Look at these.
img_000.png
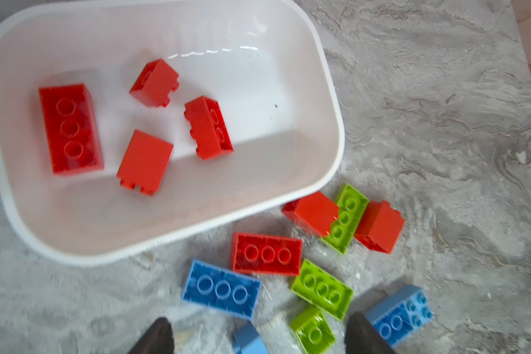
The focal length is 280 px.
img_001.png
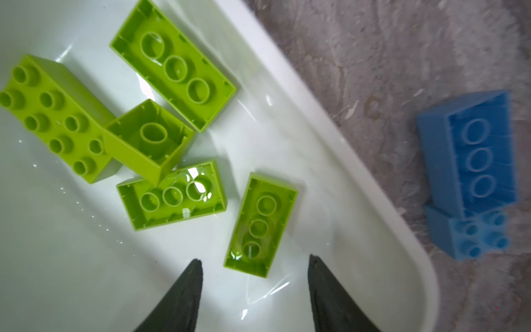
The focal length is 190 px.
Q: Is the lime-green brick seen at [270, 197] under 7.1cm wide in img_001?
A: yes
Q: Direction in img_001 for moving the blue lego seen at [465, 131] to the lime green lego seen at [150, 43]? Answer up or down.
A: up
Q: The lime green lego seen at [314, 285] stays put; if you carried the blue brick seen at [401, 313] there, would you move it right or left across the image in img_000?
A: left
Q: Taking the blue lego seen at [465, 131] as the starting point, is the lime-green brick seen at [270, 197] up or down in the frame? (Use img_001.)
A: down
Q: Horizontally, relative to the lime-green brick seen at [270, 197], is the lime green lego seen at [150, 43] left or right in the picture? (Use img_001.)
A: left
